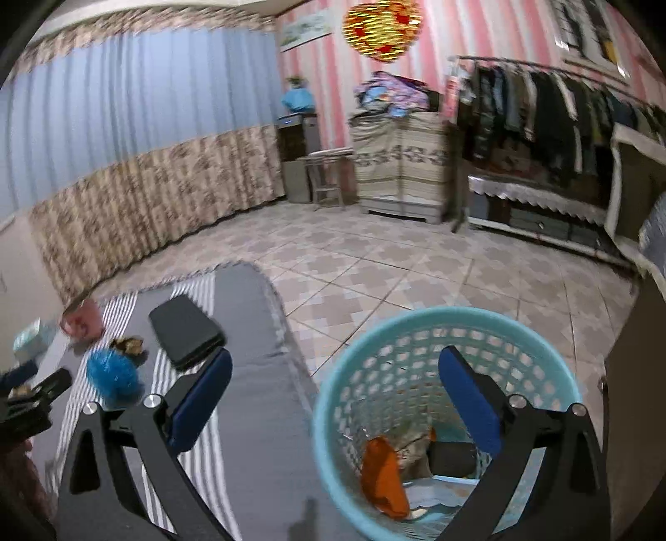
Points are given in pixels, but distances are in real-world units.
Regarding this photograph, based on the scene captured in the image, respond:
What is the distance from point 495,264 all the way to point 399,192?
962mm

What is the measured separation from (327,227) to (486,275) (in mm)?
1243

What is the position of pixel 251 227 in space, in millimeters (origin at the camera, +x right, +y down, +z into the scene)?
(-769, -420, 2274)

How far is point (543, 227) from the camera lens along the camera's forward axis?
136.6 centimetres

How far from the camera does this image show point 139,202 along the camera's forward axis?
1.762 m

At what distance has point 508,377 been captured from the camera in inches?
9.28

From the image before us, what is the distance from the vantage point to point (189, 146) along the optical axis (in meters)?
2.011

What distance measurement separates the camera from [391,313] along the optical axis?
3.420ft

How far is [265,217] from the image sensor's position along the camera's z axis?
8.181 feet

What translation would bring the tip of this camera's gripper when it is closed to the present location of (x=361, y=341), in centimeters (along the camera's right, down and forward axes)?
(2.5, 3.0, 11.4)

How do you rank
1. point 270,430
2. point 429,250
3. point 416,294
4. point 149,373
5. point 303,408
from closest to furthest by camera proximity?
point 270,430 < point 303,408 < point 149,373 < point 416,294 < point 429,250

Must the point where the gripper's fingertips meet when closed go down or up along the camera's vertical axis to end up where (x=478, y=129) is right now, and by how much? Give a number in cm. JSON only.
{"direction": "up", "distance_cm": 96.9}

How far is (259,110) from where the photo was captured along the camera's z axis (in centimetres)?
242.1

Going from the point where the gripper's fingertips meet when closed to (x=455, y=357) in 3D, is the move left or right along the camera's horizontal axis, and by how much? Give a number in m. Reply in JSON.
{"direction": "right", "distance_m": 0.048}

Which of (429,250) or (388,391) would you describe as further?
(429,250)

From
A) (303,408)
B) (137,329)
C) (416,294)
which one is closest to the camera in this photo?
(303,408)

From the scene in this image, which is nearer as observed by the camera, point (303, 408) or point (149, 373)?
point (303, 408)

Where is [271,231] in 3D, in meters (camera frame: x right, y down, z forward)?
(-0.532, -0.351, 2.113)

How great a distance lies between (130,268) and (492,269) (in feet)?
9.312

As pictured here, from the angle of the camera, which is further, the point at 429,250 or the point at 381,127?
the point at 381,127

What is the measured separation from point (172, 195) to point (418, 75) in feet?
8.362

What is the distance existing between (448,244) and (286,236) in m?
1.185

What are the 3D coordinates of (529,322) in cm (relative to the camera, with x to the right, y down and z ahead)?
(83.8, 21.3, 85.0)

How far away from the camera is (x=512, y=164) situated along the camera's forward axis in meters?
1.584

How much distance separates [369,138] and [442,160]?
2.009 feet

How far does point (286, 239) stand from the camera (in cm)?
188.4

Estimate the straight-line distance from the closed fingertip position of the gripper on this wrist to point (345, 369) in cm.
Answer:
10.3
